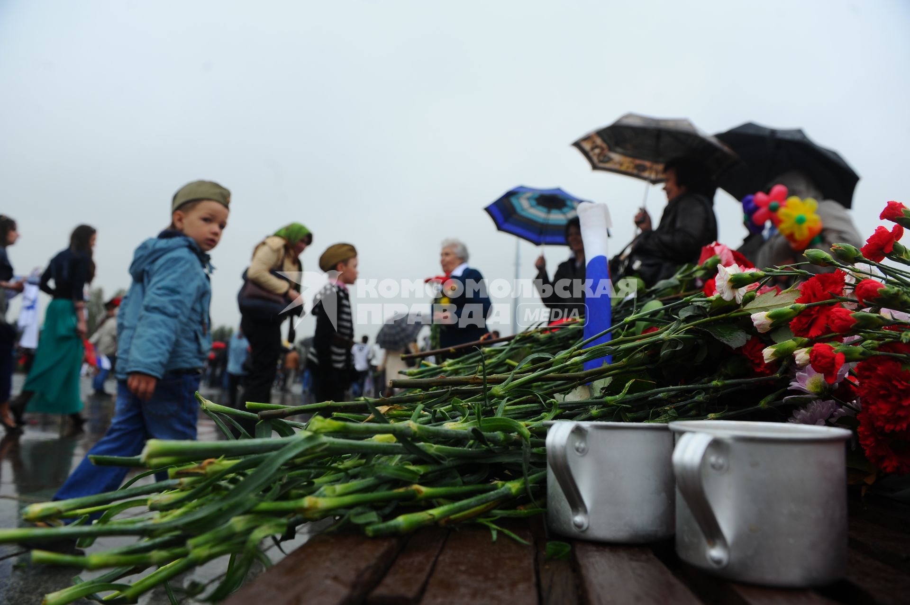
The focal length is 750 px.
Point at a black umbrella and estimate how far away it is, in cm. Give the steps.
Pixel: (652, 147)
Edges: (572, 143), (734, 154)
Size in pixels = sqrt((734 - 572)^2 + (154 - 143)^2) = 162 px
Physical size ≈ 105.0 cm
Depth = focal length * physical size / size in pixels = 750 * 105.0 / 162 = 486.1 cm
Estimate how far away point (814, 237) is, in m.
3.768
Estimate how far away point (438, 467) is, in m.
1.593
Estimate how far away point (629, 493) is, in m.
1.546
